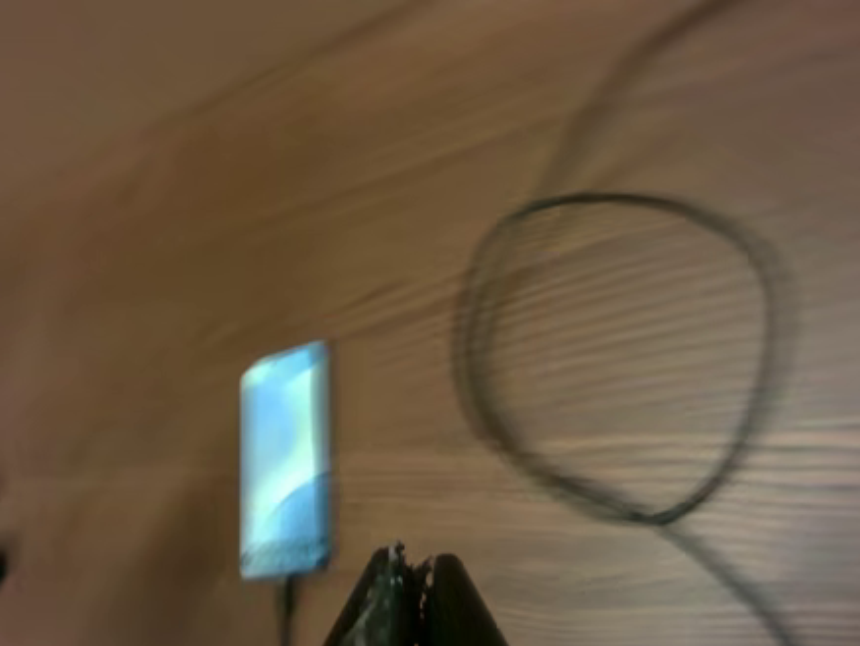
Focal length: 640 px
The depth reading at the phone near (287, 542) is 432 millimetres.
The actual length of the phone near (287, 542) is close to 159 millimetres.
